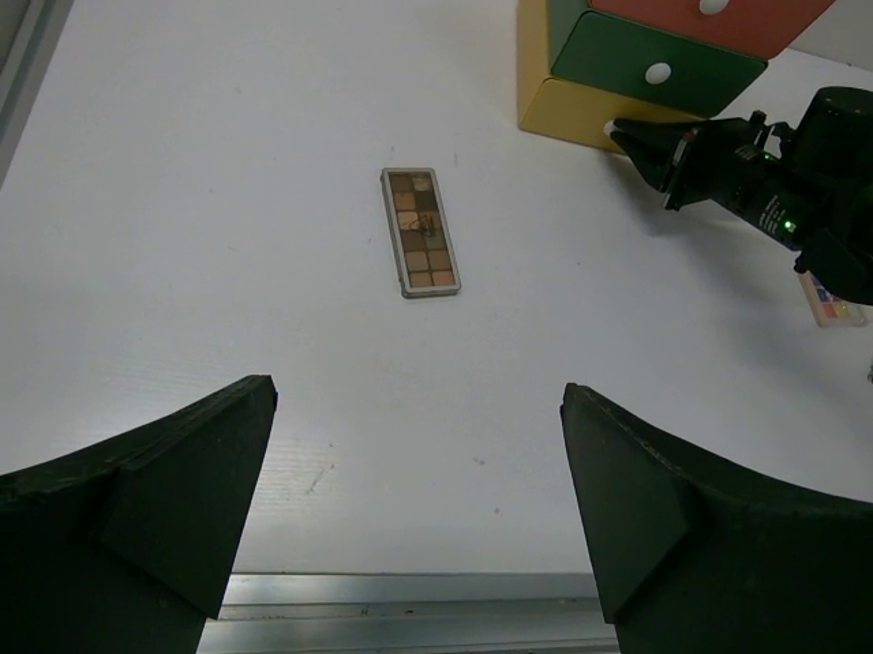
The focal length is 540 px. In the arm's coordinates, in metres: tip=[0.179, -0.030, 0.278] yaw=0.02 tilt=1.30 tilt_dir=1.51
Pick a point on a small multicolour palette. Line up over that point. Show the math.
Small multicolour palette: pixel (416, 217)
Where the gripper would land: (329, 495)
Offset right in the image ≈ 0.057 m
Offset up in the image ≈ 0.246 m
Image right, in the arm's axes = (cos(yaw), sin(yaw)) = (cos(0.02), sin(0.02)) = (1.000, 0.020)
Image up, in the arm's axes = (-sin(yaw), cos(yaw)) = (-0.020, 1.000)
Move = offset right × image right + offset up × image up = 0.057 × (1.000, 0.020) + 0.246 × (-0.020, 1.000) = (0.052, 0.247) m
New position = tip + move = (0.179, -0.030) + (0.052, 0.247) = (0.231, 0.217) m
Length of the move = √(0.052² + 0.247²) = 0.252 m
Lined up before moving (within 0.02 m)? 0.252 ≥ 0.02, so no
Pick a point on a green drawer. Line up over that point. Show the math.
Green drawer: pixel (610, 53)
Where the gripper would land: (329, 495)
Offset right in the image ≈ 0.204 m
Offset up in the image ≈ 0.372 m
Image right, in the arm's axes = (cos(yaw), sin(yaw)) = (cos(0.02), sin(0.02)) = (1.000, 0.020)
Image up, in the arm's axes = (-sin(yaw), cos(yaw)) = (-0.020, 1.000)
Move = offset right × image right + offset up × image up = 0.204 × (1.000, 0.020) + 0.372 × (-0.020, 1.000) = (0.197, 0.376) m
New position = tip + move = (0.179, -0.030) + (0.197, 0.376) = (0.376, 0.346) m
Length of the move = √(0.197² + 0.376²) = 0.424 m
Lined up before moving (within 0.02 m)? 0.424 ≥ 0.02, so no
